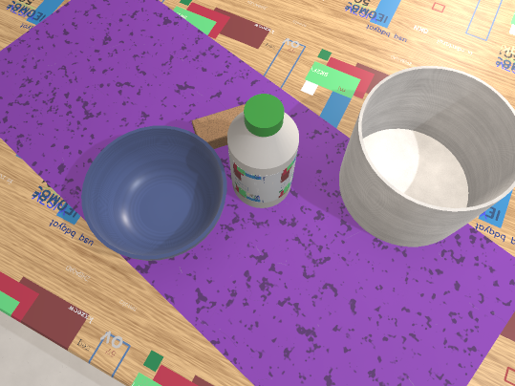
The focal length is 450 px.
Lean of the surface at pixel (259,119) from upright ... 90°
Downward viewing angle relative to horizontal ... 68°
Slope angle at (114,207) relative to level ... 50°
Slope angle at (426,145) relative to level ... 0°
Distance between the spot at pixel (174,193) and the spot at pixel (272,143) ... 0.137 metres
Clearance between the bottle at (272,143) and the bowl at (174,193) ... 0.006 metres
